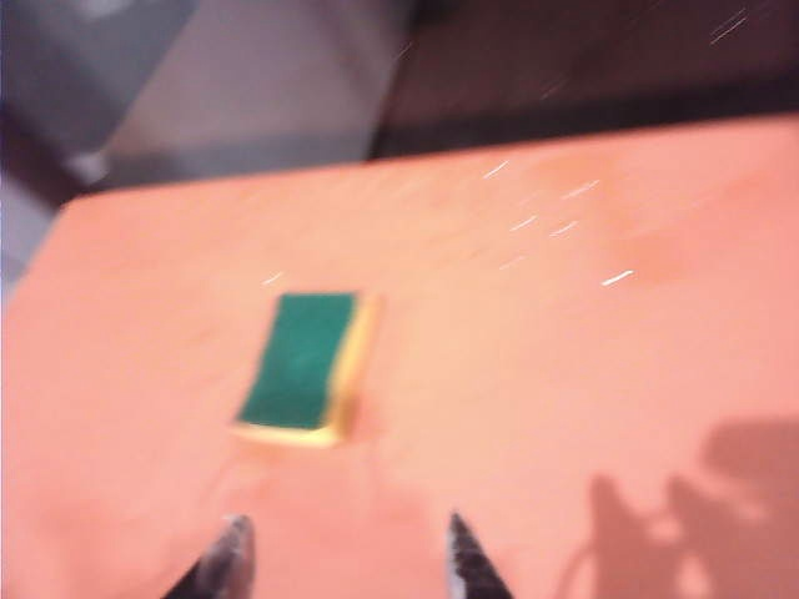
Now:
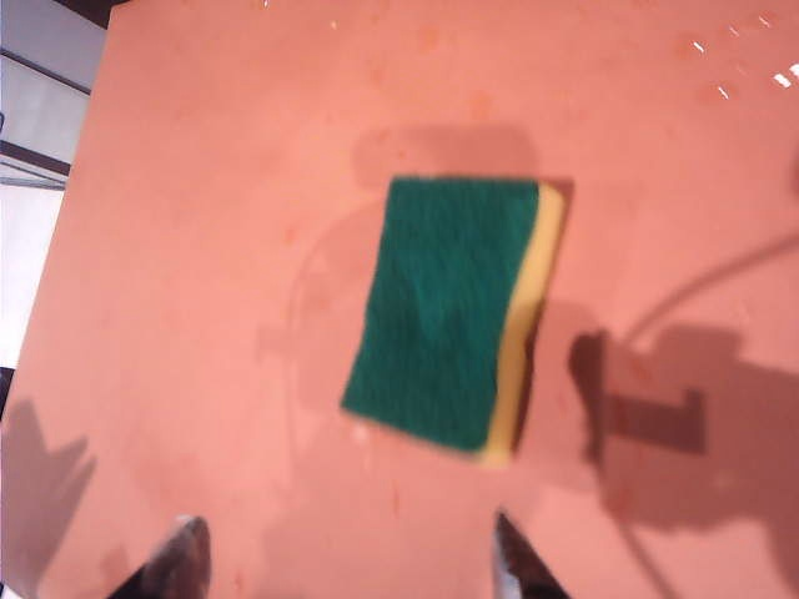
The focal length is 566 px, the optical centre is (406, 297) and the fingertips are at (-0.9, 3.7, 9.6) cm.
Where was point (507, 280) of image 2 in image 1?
[344, 344]
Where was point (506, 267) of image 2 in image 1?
[343, 338]
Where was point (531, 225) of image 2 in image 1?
[359, 315]
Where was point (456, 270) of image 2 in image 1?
[313, 341]
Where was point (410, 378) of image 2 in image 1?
[280, 401]
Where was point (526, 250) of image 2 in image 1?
[356, 329]
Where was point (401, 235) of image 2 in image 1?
[282, 325]
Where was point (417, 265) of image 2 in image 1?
[290, 340]
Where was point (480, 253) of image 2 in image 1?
[328, 332]
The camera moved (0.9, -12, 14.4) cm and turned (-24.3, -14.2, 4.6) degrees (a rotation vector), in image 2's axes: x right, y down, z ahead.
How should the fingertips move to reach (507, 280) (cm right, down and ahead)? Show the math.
Match in image 1: (344, 344)
Lens distortion: small
Without the rotation = (344, 344) rotated by (24.3, 14.2, -4.6) degrees = (482, 94)
Disparity in y = 94 - 280 = -186 px
Pixels from centre = 94 - 297 = -203 px
Depth = (focal length × move down - pixels from centre × move ahead) / disparity = (566 × (-12) - (-203) × 14.4) / (-186) = (-6792 - (-2923.2)) / (-186) = -3868.8 / (-186) = 20.8 cm
Right of the camera = (x - centre x) × depth / focal length = (507 - 406) × 20.8 / 566 = 3.7 cm
Down from the camera = (y - centre y) × depth / focal length = (280 - 297) × 20.8 / 566 = -0.6 cm
From the fingertips = (right, down, depth) - fingertips = (3.7, -0.6, 20.8) - (-0.9, 3.7, 9.6) = (4.6, -4.3, 11.2) cm
Between the fingers? no
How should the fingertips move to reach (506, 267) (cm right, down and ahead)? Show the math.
Match in image 1: (343, 338)
Lens distortion: small
Without the rotation = (343, 338) rotated by (24.3, 14.2, -4.6) degrees = (480, 87)
Disparity in y = 87 - 267 = -180 px
Pixels from centre = 87 - 297 = -210 px
Depth = (focal length × move down - pixels from centre × move ahead) / disparity = (566 × (-12) - (-210) × 14.4) / (-180) = (-6792 - (-3024)) / (-180) = -3768 / (-180) = 20.9 cm
Right of the camera = (x - centre x) × depth / focal length = (506 - 406) × 20.9 / 566 = 3.7 cm
Down from the camera = (y - centre y) × depth / focal length = (267 - 297) × 20.9 / 566 = -1.1 cm
From the fingertips = (right, down, depth) - fingertips = (3.7, -1.1, 20.9) - (-0.9, 3.7, 9.6) = (4.6, -4.8, 11.3) cm
Between the fingers? no
